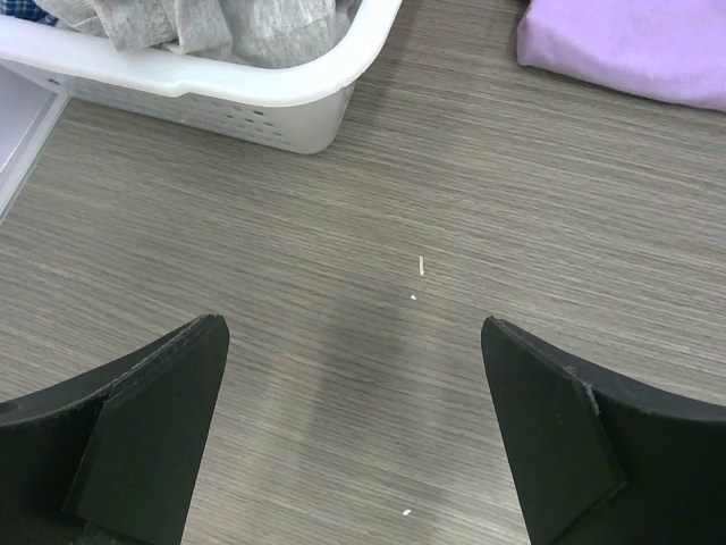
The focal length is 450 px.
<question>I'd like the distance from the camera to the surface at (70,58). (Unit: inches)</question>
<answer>6.2 in.</answer>
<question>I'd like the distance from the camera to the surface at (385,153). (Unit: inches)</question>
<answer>10.1 in.</answer>
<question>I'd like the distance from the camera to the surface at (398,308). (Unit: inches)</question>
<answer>9.0 in.</answer>
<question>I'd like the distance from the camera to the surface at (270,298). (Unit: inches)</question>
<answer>9.2 in.</answer>
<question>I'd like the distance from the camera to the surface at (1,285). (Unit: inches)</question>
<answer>9.7 in.</answer>
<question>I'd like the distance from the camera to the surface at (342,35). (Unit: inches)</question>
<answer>7.2 in.</answer>
